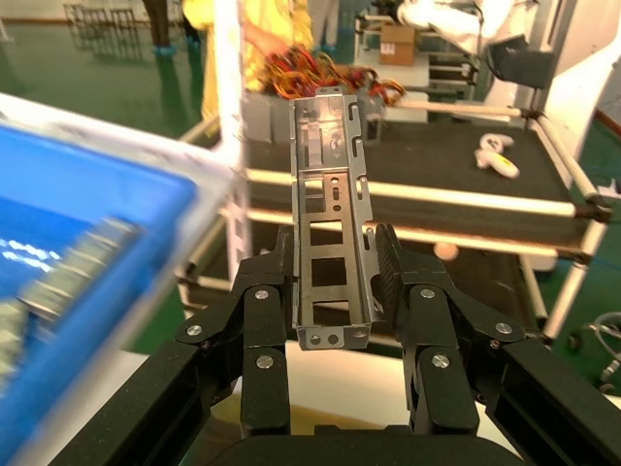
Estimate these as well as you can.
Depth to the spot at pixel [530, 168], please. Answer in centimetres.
117.4
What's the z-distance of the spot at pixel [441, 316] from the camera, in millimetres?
109
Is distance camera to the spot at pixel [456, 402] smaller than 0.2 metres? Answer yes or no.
yes
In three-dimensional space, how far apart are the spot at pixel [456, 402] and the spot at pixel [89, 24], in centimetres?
598.0
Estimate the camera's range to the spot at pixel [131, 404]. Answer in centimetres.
8.4
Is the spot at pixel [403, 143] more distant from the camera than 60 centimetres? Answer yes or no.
yes
